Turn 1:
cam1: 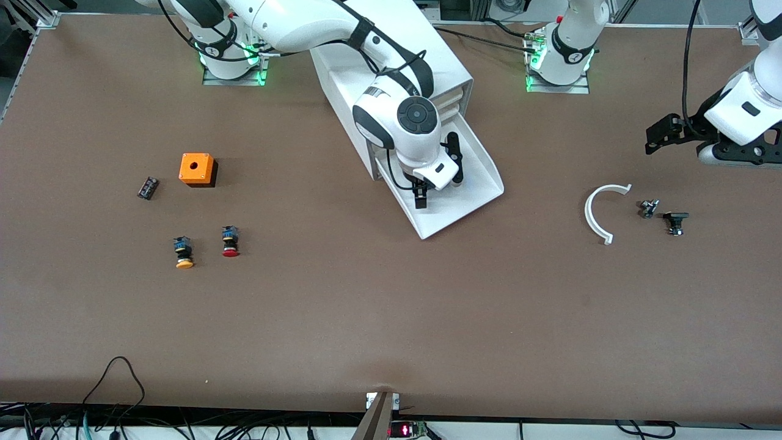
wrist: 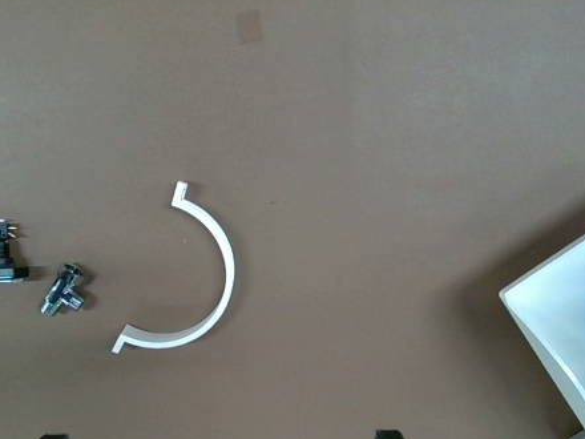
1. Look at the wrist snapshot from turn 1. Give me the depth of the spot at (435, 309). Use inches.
22.0 inches.
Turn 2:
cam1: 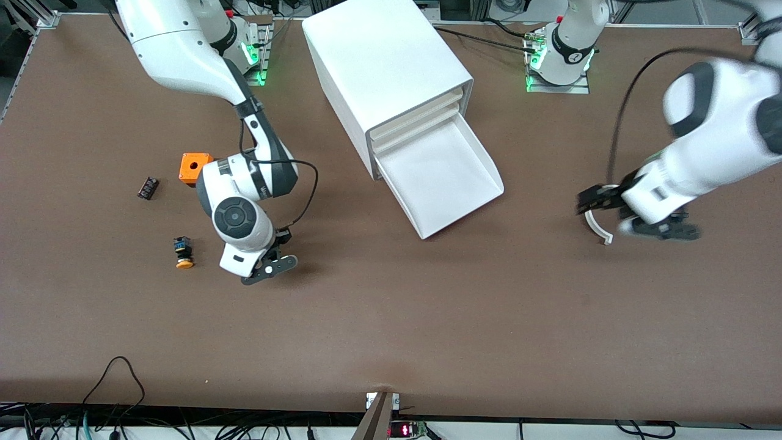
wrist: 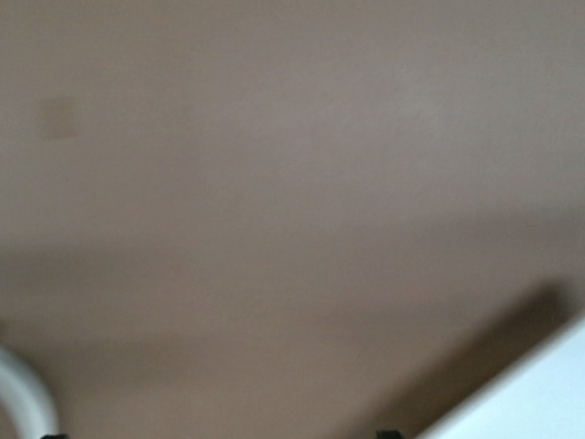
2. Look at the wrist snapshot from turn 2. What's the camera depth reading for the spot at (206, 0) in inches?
15.6 inches.
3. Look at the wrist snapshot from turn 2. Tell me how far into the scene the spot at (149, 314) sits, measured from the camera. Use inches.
15.8 inches.
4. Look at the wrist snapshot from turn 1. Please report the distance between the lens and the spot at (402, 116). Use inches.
21.0 inches.
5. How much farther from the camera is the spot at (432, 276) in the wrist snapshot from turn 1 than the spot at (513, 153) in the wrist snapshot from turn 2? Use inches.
4.0 inches.
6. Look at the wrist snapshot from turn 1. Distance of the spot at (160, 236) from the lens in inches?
21.0 inches.
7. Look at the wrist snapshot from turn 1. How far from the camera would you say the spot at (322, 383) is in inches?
22.1 inches.
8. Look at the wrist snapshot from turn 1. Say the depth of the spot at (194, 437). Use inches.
22.1 inches.
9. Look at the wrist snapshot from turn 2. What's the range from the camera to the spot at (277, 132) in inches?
16.2 inches.
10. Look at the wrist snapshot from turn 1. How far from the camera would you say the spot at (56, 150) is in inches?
20.4 inches.
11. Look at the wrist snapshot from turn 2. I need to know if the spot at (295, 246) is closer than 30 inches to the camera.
Yes.
